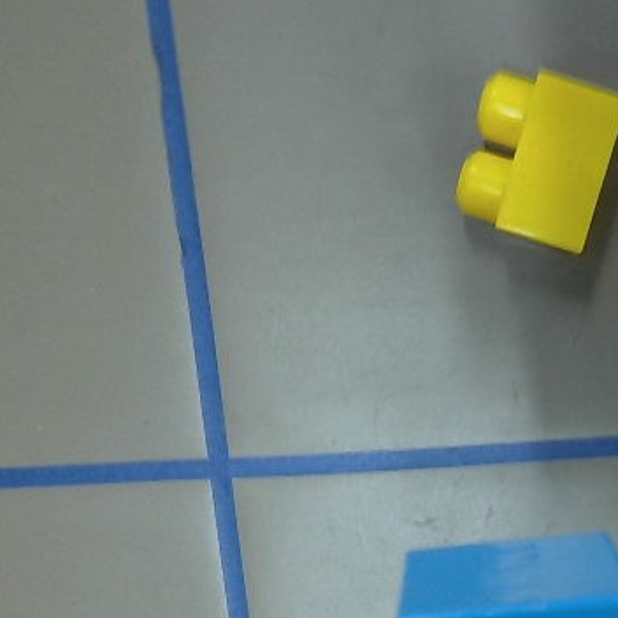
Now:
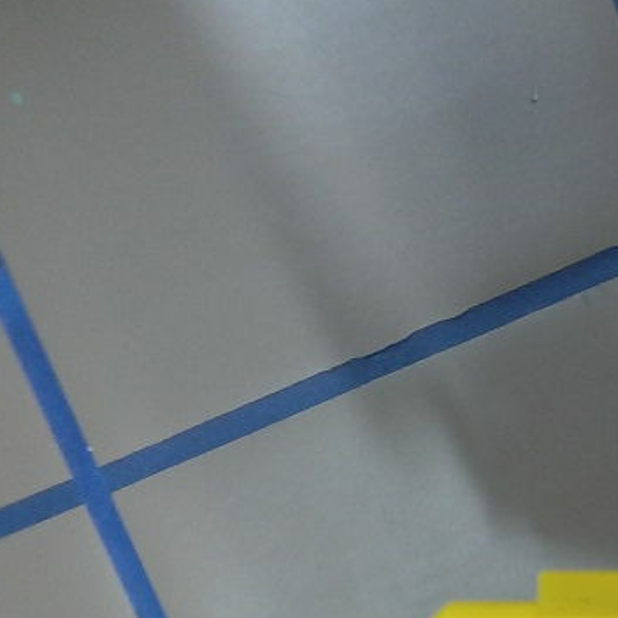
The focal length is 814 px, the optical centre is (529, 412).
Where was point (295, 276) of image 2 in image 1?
out of view
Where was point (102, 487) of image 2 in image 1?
out of view
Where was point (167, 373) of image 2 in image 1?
out of view
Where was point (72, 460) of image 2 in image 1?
out of view
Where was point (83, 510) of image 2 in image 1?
out of view
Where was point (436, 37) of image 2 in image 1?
out of view
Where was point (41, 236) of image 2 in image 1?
out of view
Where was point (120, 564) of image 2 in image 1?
out of view
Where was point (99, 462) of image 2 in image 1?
out of view
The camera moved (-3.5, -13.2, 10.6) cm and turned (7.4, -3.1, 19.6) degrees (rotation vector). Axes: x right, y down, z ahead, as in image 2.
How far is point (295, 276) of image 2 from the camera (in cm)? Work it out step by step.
In image 1: out of view, so can't triangulate
Estimated depth ≈ 25.6 cm
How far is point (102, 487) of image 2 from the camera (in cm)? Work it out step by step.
In image 1: out of view, so can't triangulate
Estimated depth ≈ 26.1 cm
